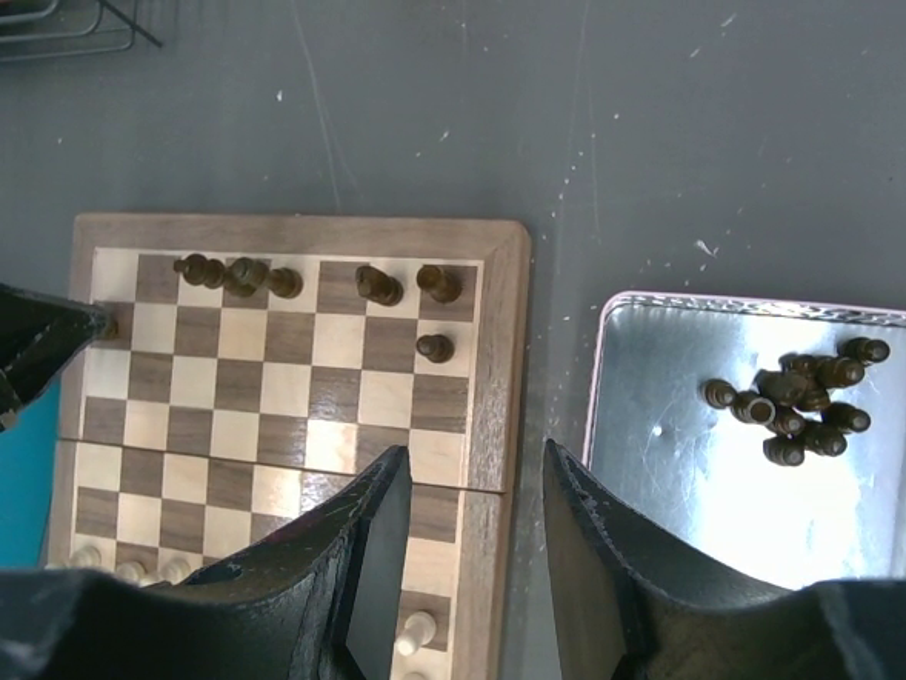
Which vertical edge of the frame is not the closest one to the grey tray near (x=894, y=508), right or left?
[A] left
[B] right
[A]
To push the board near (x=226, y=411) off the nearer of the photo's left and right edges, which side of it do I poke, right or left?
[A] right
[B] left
[A]
